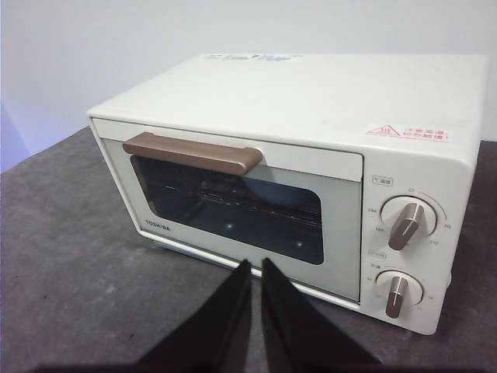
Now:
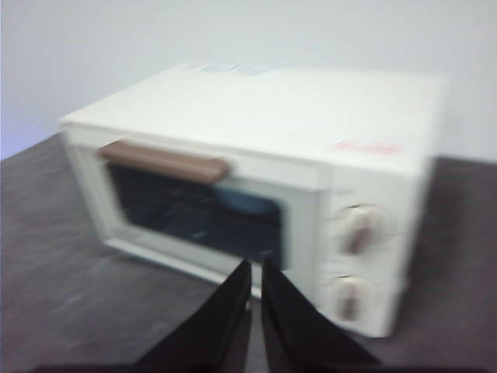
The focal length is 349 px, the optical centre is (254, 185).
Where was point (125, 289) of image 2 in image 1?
[158, 280]
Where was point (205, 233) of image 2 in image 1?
[236, 225]
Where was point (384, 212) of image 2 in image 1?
[431, 202]
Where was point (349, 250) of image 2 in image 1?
[392, 244]
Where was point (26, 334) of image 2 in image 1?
[65, 326]
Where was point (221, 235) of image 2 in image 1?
[252, 226]
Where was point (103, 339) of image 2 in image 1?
[139, 330]
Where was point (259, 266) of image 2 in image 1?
[293, 258]
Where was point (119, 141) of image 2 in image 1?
[144, 134]
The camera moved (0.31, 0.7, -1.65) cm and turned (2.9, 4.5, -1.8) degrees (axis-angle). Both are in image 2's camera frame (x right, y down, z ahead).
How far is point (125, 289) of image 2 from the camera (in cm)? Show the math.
Match in image 1: (158, 280)
Lens distortion: small
Without the rotation = (158, 280) rotated by (-2.9, -4.5, 1.8) degrees = (123, 298)
Shift in y = 298 − 289 = 9 px, too small to triangulate
Depth ≈ 43.7 cm
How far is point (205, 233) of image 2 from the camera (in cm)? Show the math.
Match in image 1: (236, 225)
Lens distortion: small
Without the rotation = (236, 225) rotated by (-2.9, -4.5, 1.8) degrees = (207, 242)
Shift in y = 242 − 233 = 9 px, too small to triangulate
Depth ≈ 37.8 cm
